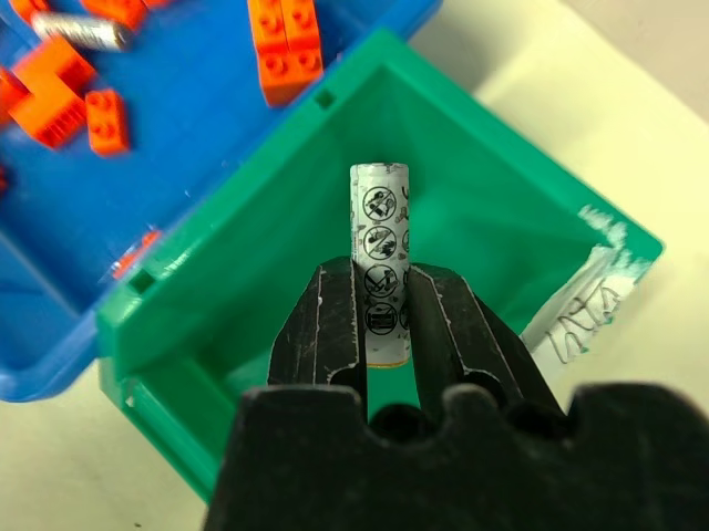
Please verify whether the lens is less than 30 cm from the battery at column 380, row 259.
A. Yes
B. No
A.
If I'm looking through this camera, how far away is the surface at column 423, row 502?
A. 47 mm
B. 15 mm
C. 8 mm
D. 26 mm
A.
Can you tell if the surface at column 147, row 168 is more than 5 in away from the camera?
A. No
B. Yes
B.
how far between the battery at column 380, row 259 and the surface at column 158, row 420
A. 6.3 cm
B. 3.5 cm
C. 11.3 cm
C.
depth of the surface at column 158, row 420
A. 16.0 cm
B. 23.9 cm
A.
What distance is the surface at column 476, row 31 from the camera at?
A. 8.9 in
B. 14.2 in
A.
